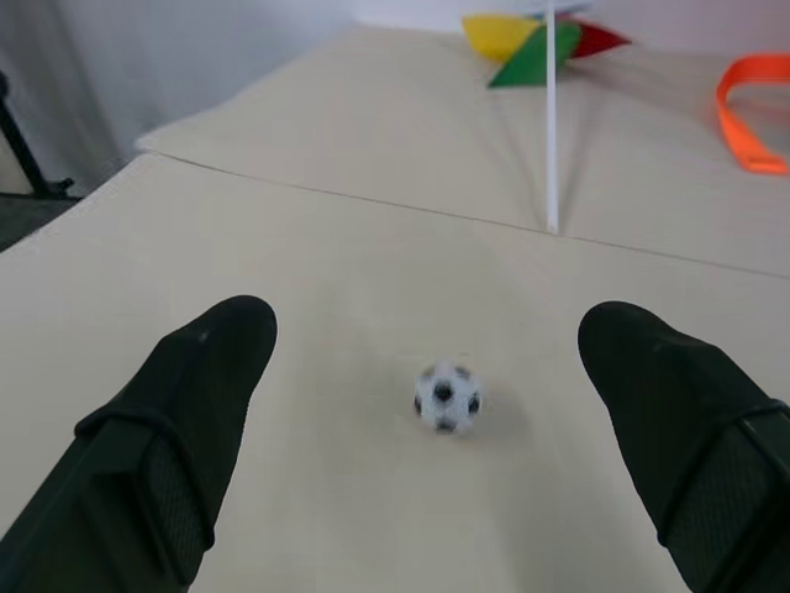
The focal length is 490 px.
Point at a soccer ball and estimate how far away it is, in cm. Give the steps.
Position in the image: (448, 398)
Opposite edges: (416, 382), (477, 413)
Size in the image = sqrt((477 - 416)^2 + (413 - 382)^2) = 68 px
True size ≈ 2.4 cm
Distance = focal length * true size / size in the image = 490 * 2.4 / 68 = 17.3 cm
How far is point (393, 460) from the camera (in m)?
0.156
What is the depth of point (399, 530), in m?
0.141
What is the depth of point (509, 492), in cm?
14.8
